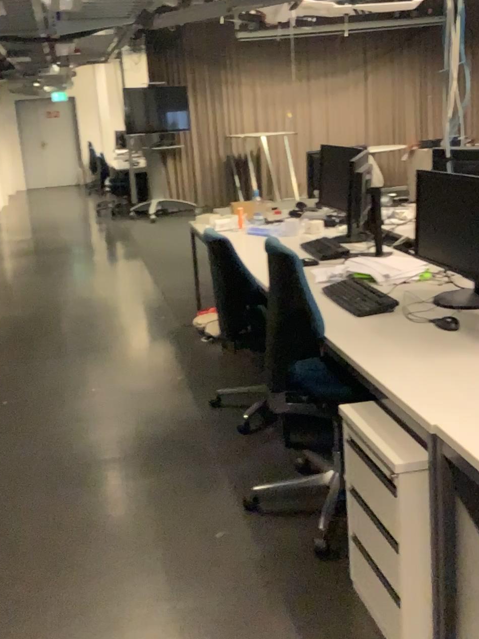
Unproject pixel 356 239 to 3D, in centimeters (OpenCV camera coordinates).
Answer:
(65, -45, 453)

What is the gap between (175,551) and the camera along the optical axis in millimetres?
2876

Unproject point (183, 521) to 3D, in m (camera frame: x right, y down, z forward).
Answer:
(-0.21, 0.77, 3.08)

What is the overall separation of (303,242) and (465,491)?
272cm

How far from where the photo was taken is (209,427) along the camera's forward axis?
3.97 m

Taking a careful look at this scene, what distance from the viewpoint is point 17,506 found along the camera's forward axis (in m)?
3.28

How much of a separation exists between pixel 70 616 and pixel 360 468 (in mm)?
1023

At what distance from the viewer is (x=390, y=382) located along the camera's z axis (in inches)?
91.7

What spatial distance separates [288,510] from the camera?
3.03 meters

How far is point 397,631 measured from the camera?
2.29 metres

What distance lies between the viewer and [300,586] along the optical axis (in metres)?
2.65

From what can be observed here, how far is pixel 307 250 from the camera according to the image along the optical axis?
4.25m

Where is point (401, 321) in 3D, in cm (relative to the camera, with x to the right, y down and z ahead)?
(58, 1, 291)

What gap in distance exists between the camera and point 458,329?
2804mm
